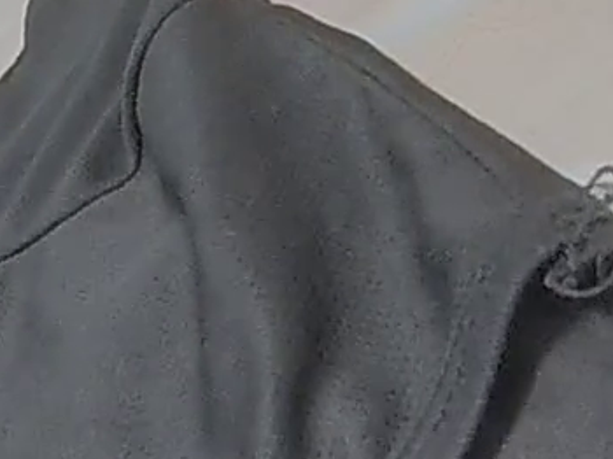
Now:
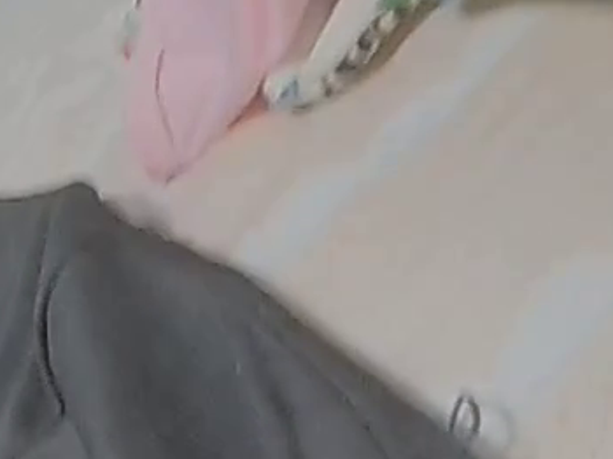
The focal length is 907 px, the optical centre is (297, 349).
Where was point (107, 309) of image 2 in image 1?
[214, 57]
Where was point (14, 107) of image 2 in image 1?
out of view
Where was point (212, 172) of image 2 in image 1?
out of view
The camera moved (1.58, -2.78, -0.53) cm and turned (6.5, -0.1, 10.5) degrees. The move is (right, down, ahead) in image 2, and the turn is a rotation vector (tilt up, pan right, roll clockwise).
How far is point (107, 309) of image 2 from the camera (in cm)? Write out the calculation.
Match in image 1: (214, 57)
Lens distortion: too large to triangulate
Estimated depth ≈ 20.1 cm
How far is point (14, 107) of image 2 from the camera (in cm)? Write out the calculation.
Match in image 1: out of view, so can't triangulate
Estimated depth ≈ 48.1 cm
